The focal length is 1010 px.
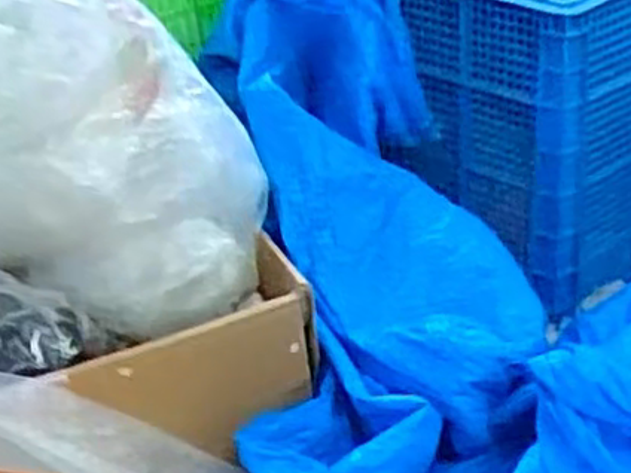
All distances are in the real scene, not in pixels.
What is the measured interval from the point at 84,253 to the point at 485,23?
0.735 metres

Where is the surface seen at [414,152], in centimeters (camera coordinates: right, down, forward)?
(16.5, -13.7, 169.2)

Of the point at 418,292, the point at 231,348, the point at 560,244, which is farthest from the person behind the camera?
the point at 560,244

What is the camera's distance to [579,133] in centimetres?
157.3

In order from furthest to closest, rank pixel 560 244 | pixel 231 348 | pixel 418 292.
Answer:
pixel 560 244, pixel 418 292, pixel 231 348

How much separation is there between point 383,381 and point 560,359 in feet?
0.818

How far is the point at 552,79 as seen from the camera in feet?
5.093

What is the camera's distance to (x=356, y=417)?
132.0 centimetres

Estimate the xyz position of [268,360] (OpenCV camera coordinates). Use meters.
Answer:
(-0.061, 0.164, 1.325)

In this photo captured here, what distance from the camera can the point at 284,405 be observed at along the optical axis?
133.5 centimetres

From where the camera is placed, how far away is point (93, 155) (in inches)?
51.83

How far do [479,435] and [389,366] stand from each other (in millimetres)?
159

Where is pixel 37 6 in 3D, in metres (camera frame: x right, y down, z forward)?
(-0.332, -0.273, 1.293)

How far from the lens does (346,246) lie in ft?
4.956

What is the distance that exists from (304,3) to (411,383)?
2.195 ft

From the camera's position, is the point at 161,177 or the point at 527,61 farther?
the point at 527,61

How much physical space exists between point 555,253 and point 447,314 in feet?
1.066

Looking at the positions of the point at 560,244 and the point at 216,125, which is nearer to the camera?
the point at 216,125

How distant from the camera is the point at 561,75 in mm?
1535

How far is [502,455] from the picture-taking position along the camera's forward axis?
1362mm

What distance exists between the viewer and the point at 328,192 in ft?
5.005

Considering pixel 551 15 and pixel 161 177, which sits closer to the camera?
pixel 161 177

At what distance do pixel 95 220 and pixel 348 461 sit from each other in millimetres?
444
